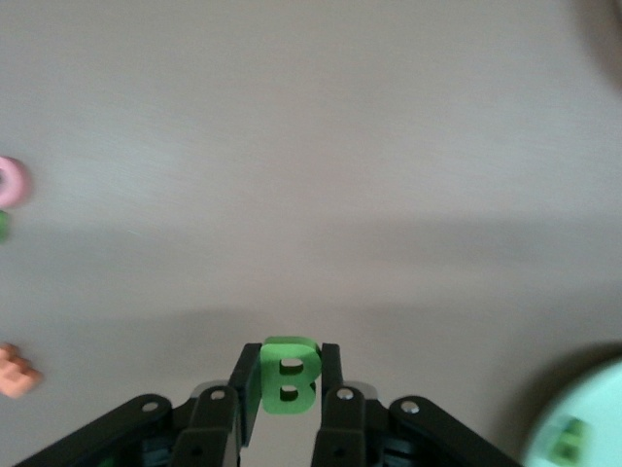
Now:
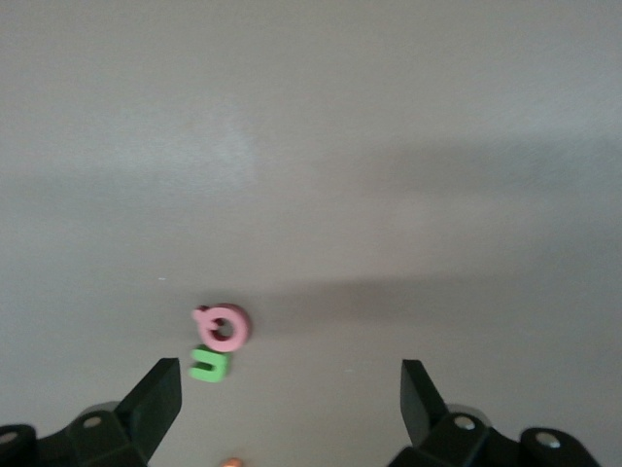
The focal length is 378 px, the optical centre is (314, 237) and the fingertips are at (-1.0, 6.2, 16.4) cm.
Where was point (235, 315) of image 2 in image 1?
[11, 167]
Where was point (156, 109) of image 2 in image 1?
out of view
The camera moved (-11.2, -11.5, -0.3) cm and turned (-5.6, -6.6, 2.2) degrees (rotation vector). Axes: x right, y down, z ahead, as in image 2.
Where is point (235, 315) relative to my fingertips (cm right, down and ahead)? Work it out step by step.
Same point in image 1: (11, 167)
Lens distortion: small
Corrected for the turn = (11, 167) rotated by (5.6, 6.6, -2.2) degrees = (69, 146)
Disparity in y = 146 - 315 = -169 px
Pixels from centre = 146 - 237 = -91 px
Depth = (focal length * move down - pixels from centre * move ahead) / disparity = (378 * (-11.5) - (-91) * (-0.3)) / (-169) = (-4347 - 27.3) / (-169) = -4374.3 / (-169) = 25.9 cm
Right of the camera = (x - centre x) * depth / focal length = (235 - 314) * 25.9 / 378 = -5.4 cm
Down from the camera = (y - centre y) * depth / focal length = (315 - 237) * 25.9 / 378 = 5.3 cm
Offset = (right, down, depth) - fingertips = (-5.4, 5.3, 25.9) - (-1.0, 6.2, 16.4) = (-4.4, -0.9, 9.5) cm
Would the fingertips close on that exact spot? no
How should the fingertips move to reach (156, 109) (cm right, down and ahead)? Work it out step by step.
Same point in image 1: out of view, so can't triangulate
Estimated depth ≈ 23.8 cm
Right of the camera = (x - centre x) * depth / focal length = (156 - 314) * 23.8 / 378 = -9.9 cm
Down from the camera = (y - centre y) * depth / focal length = (109 - 237) * 23.8 / 378 = -8.1 cm
Offset = (right, down, depth) - fingertips = (-9.9, -8.1, 23.8) - (-1.0, 6.2, 16.4) = (-8.9, -14.3, 7.4) cm
Would the fingertips close on that exact spot? no
